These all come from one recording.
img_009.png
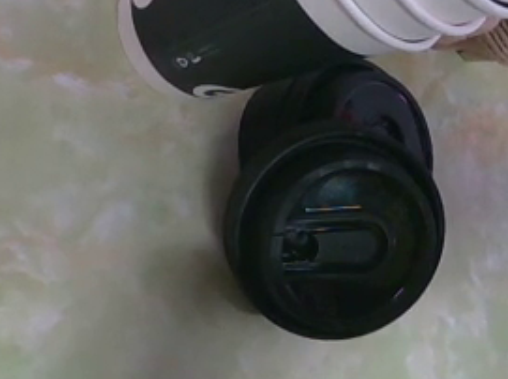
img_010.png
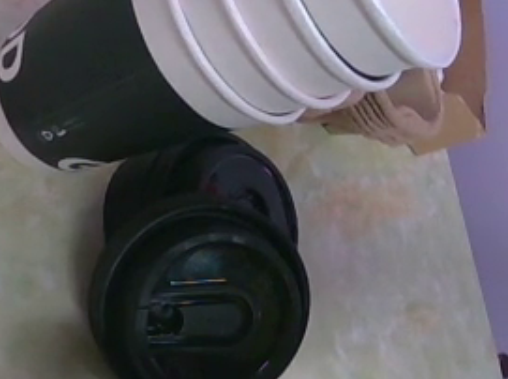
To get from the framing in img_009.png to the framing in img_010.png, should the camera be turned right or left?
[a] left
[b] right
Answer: [b] right
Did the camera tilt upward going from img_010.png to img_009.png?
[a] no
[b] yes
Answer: [a] no
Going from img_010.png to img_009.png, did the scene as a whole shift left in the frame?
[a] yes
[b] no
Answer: [b] no
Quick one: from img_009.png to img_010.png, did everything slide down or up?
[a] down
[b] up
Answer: [a] down
